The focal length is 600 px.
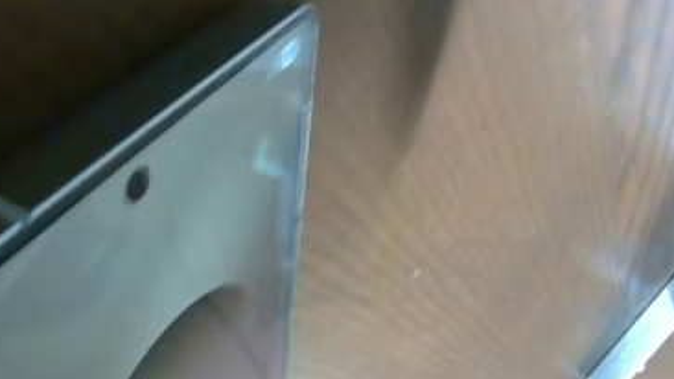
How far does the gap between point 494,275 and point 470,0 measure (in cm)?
12.8

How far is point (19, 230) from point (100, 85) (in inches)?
0.84

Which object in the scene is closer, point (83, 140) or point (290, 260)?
point (83, 140)

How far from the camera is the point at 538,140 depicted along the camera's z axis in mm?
181

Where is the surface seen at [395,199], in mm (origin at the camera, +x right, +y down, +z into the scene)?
(13, 2, 141)

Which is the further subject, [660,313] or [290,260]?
[660,313]

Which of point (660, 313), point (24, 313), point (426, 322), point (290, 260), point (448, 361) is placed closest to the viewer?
point (24, 313)

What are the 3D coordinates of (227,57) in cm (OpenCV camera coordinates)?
(-1.4, -1.7, 7.6)

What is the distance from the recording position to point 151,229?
7.7 centimetres

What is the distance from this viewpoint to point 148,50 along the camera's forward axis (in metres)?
0.07

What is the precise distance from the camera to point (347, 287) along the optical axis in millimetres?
149

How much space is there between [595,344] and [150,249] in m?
0.52

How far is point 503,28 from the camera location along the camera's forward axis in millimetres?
132

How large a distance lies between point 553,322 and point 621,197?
0.09 meters

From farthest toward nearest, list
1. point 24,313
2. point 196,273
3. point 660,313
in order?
point 660,313, point 196,273, point 24,313

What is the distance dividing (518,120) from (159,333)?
0.11 m

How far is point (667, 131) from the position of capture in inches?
10.84

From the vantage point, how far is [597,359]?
0.59 metres

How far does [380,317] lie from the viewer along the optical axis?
173 millimetres

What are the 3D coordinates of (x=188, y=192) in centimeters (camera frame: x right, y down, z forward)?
(-2.0, 0.0, 8.0)

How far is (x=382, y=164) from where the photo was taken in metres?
0.13

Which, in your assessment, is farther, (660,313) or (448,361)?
(660,313)

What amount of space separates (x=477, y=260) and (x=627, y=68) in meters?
0.07
